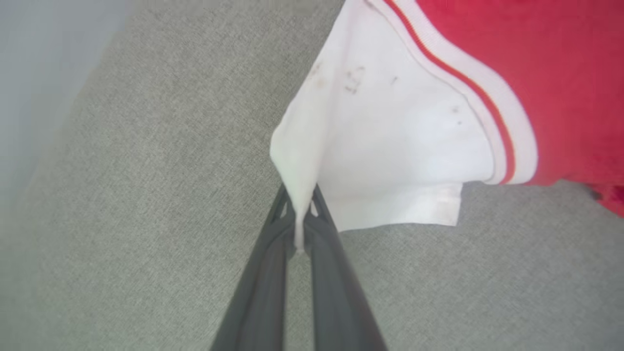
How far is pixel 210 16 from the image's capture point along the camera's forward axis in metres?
0.159

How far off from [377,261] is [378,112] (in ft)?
0.295

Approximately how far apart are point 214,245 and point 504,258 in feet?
0.597

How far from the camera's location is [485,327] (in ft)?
0.470

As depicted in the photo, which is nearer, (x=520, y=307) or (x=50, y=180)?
(x=520, y=307)

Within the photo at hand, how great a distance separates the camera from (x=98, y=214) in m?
0.171

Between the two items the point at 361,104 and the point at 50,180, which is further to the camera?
the point at 50,180

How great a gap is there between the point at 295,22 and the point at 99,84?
0.511 ft

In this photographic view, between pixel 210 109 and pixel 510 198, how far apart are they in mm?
194

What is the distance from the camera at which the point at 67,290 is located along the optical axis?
17.6 cm

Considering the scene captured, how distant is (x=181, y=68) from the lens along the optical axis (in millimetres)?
161

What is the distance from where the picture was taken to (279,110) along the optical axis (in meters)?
0.151

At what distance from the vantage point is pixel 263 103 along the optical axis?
5.98 inches

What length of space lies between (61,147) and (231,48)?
162 millimetres

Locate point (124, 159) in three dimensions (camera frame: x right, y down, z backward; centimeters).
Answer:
(-13.6, -0.5, -16.8)

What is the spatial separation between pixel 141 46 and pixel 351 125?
0.163 m

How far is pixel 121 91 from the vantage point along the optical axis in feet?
0.556

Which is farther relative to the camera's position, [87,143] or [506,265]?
[87,143]

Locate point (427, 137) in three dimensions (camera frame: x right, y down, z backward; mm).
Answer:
(61, -15, -127)

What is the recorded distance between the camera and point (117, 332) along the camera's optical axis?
6.65 inches

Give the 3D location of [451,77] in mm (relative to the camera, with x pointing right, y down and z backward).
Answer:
(77, -49, -130)
